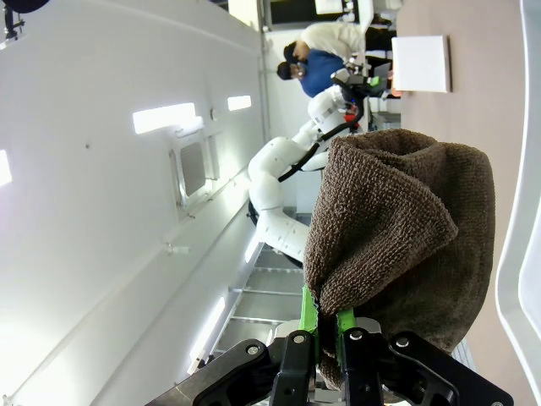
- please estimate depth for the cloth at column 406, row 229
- Approx. 0.1 m.
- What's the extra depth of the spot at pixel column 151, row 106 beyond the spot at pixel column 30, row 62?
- Approx. 1.2 m.
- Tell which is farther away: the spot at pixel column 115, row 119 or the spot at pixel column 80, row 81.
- The spot at pixel column 115, row 119.
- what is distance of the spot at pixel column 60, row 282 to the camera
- Approx. 1.5 m.
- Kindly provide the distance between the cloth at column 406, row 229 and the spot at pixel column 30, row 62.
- Approx. 2.0 m.
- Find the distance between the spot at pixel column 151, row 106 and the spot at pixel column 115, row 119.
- Approx. 0.5 m.
